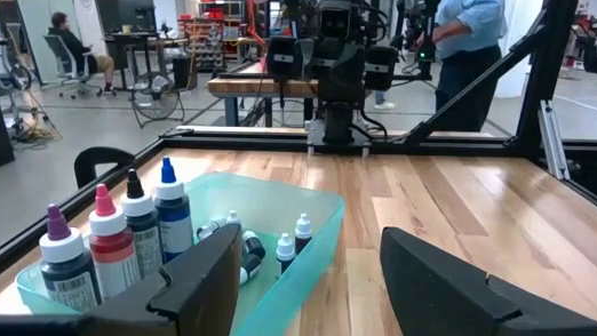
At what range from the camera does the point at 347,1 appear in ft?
1.810

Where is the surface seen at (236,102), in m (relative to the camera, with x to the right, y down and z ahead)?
(-0.314, -0.329, 1.868)

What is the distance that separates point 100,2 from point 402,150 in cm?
443.6

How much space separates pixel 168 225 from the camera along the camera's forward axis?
357mm

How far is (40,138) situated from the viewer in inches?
144.69

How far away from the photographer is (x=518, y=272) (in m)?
0.387

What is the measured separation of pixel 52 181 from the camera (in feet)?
9.169

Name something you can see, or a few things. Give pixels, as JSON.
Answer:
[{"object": "person", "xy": [471, 17]}]

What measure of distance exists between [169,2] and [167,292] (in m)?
5.070

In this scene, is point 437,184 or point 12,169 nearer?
point 437,184

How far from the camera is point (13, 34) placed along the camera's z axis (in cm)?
390.0

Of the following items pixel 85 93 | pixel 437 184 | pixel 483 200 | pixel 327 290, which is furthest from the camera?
pixel 85 93

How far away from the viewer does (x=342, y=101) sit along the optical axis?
722mm

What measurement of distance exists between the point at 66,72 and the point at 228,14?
2054 millimetres

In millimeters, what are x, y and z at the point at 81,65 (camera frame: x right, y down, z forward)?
(-2590, -1222, 4351)

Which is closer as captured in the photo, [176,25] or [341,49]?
[341,49]

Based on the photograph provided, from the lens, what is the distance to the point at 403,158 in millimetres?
730

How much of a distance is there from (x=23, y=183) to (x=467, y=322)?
343.2 centimetres
